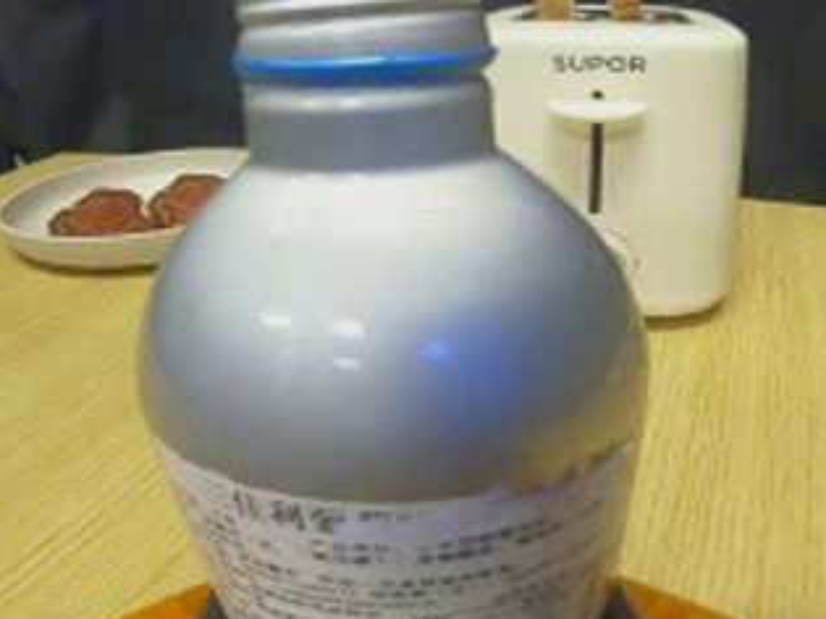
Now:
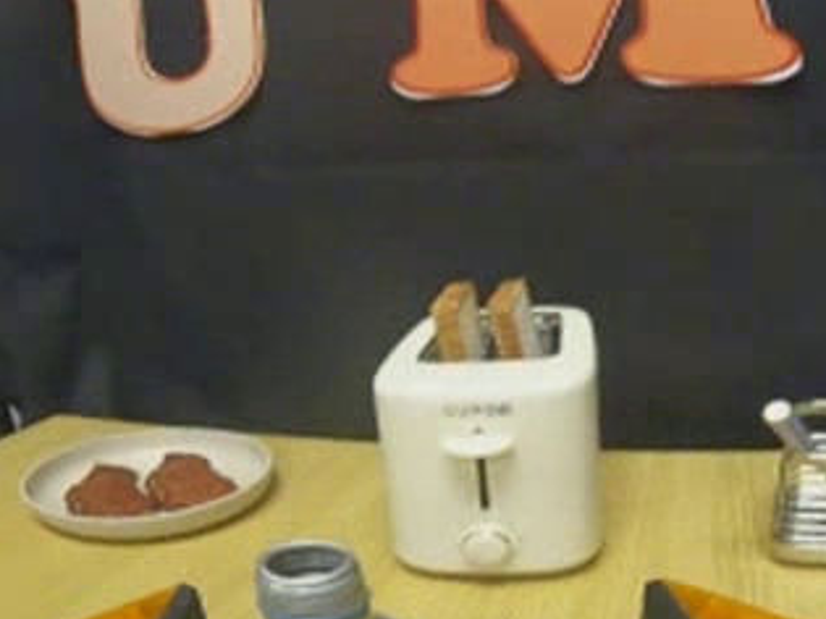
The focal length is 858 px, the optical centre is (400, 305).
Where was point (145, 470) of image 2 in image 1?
[150, 192]
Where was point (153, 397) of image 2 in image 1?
[177, 136]
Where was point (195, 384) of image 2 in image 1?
[229, 132]
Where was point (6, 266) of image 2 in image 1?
[23, 7]
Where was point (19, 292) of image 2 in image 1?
[36, 36]
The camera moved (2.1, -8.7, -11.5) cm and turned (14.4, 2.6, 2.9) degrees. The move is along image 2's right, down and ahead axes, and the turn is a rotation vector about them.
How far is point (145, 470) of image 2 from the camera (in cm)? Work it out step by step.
In image 1: (150, 192)
Lens distortion: too large to triangulate
Depth ~ 78.6 cm
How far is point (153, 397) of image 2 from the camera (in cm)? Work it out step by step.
In image 1: (177, 136)
Lens distortion: too large to triangulate
Depth ~ 108.2 cm
